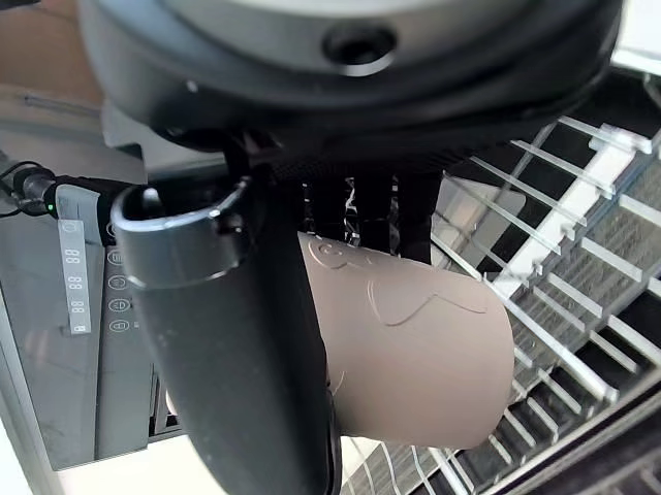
Range to the spot at pixel x=315, y=368? In cm, please. Roughly is fine. ~7 centimetres
camera to the spot at pixel x=511, y=103 distance pls
In cm, please. Roughly is fine. ~5 centimetres
What is the depth value of the spot at pixel x=238, y=465? In cm, please. Roughly is fine. ~7 centimetres
Which is at a greater distance from the camera, the spot at pixel x=484, y=308 or the spot at pixel x=328, y=434? The spot at pixel x=484, y=308
